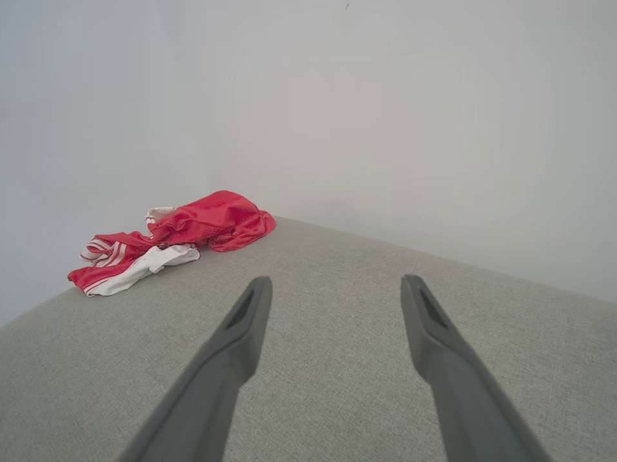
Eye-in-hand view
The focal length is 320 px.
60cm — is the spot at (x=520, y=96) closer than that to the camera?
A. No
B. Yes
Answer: B. Yes
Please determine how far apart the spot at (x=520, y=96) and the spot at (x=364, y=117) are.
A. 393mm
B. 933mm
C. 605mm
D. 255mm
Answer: D. 255mm
